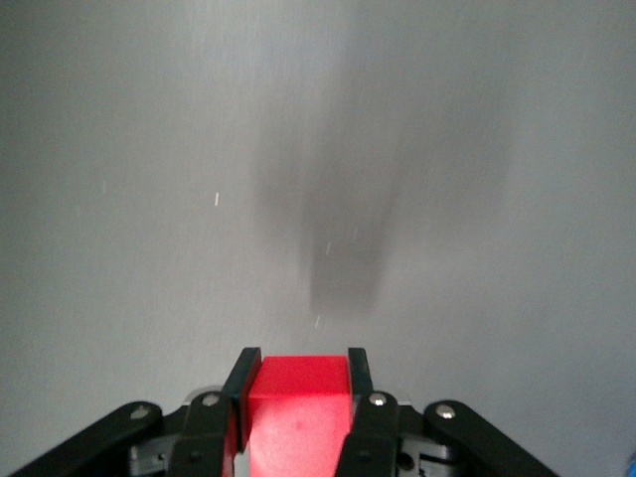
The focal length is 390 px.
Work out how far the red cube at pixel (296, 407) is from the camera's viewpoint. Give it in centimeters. 13.0 cm
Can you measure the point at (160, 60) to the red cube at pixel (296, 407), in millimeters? 189 mm
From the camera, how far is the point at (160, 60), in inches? 8.1 in
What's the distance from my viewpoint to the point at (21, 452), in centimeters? 22.7 cm
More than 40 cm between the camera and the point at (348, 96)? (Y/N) N
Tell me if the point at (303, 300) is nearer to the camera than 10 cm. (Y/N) N
